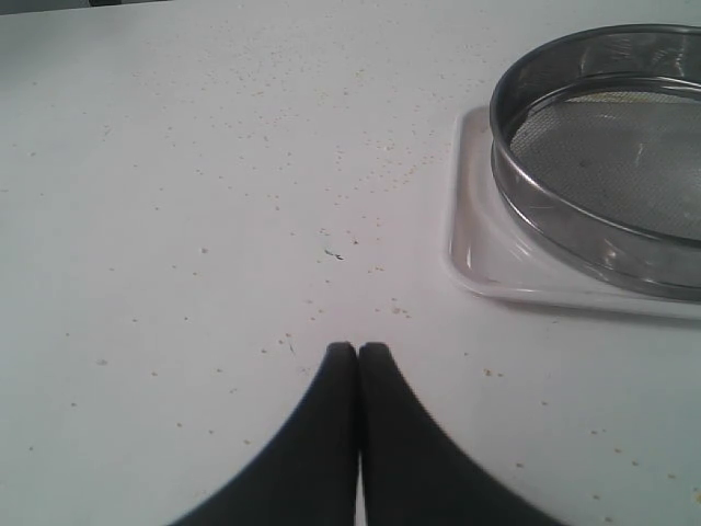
Can you tell me the distance from the gripper's fingers to the sieve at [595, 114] (millimetres)?
Answer:
352
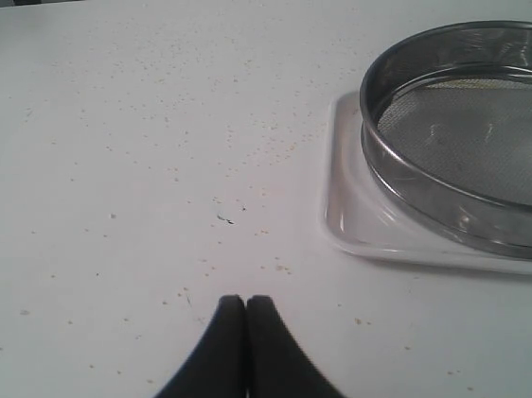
Can you tell me the distance from the gripper's fingers to the sieve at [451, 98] (millimetres)?
Answer:
352
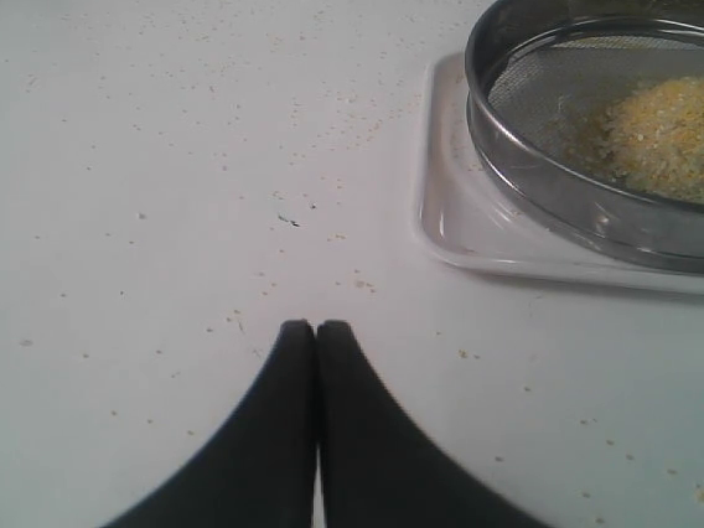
Can you tell me the distance from the gripper's fingers to the sieve (millimetres)?
Answer:
358
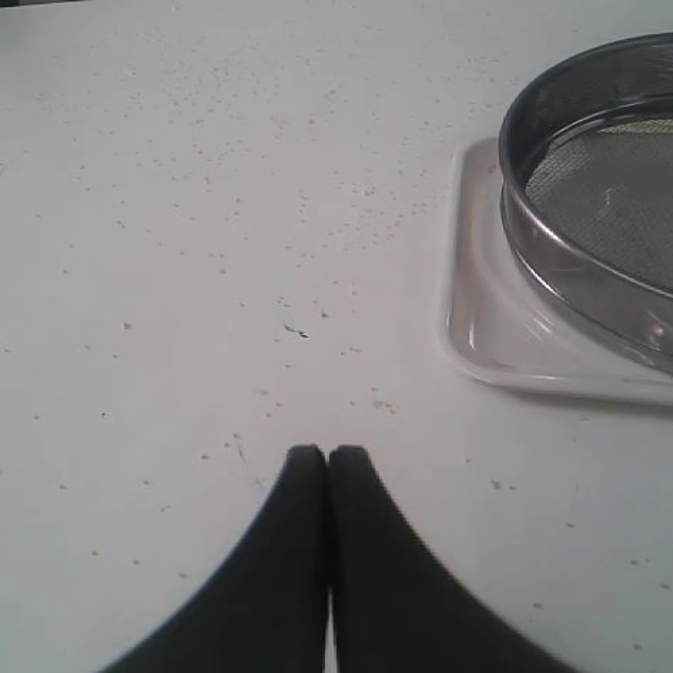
Can you tell me the distance from the gripper's fingers to the sieve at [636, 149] (millimetres)?
Answer:
352
